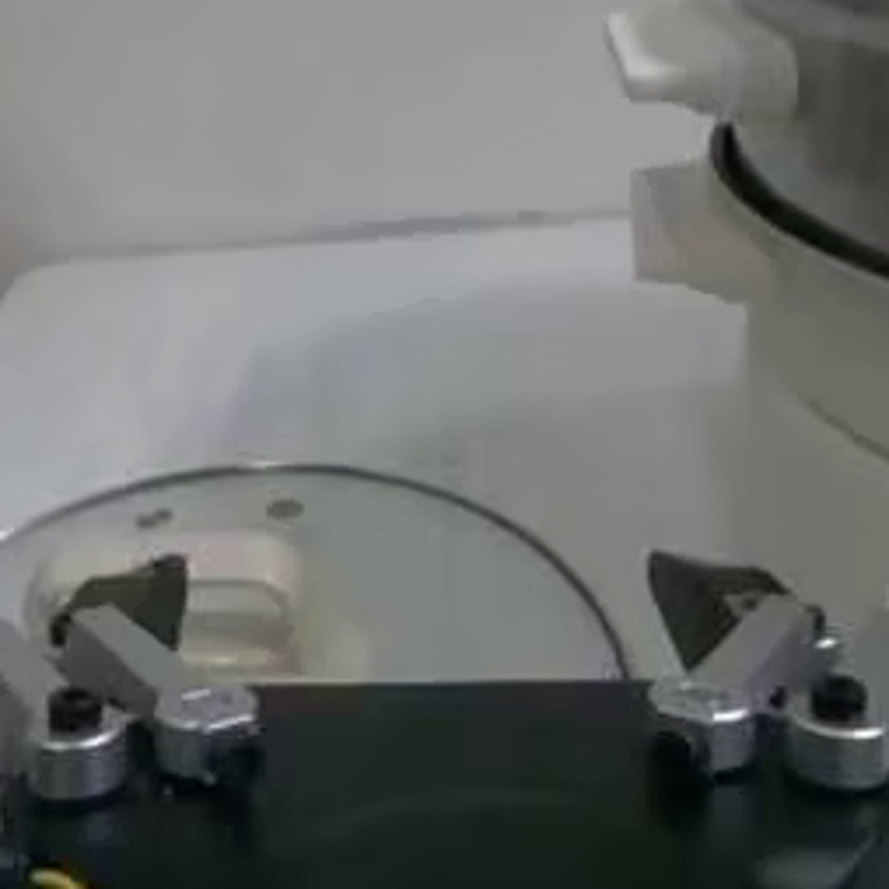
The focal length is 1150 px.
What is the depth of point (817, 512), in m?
0.34
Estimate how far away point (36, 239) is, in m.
0.75
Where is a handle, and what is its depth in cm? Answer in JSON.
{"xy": [705, 57], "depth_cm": 30.9}
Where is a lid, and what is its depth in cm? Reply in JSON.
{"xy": [362, 579], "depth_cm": 42.5}
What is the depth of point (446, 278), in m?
0.66
